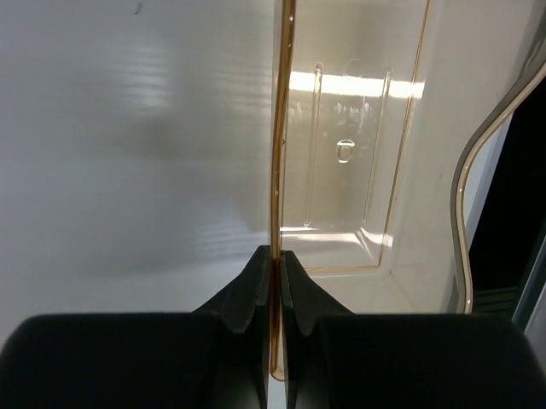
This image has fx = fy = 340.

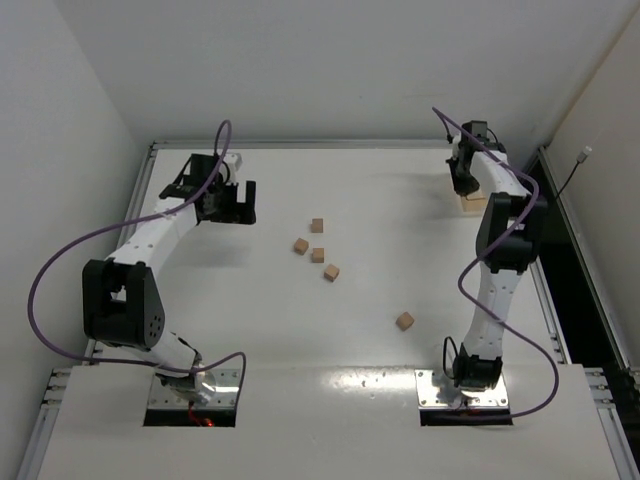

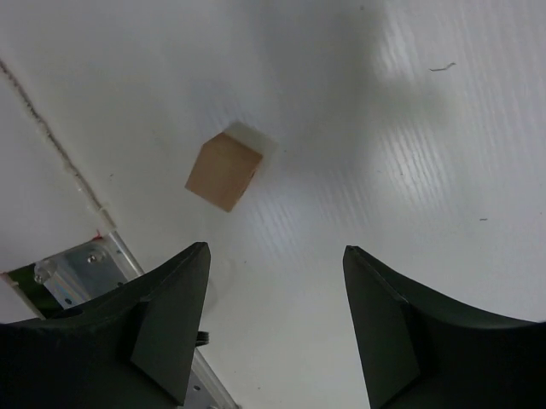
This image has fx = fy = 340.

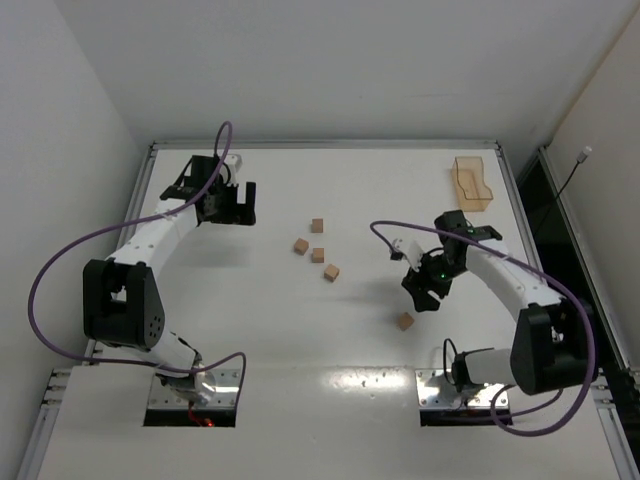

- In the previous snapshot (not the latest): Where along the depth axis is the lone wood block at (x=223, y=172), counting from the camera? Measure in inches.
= 7.0
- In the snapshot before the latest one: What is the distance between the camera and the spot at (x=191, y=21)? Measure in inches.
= 6.9
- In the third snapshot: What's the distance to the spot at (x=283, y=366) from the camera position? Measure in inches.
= 10.8
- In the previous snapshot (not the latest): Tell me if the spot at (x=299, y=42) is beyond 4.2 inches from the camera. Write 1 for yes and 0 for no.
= 1
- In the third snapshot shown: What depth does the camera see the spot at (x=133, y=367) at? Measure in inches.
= 3.0
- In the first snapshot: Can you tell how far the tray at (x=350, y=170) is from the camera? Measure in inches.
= 8.2
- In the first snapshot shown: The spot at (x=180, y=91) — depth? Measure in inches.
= 6.6
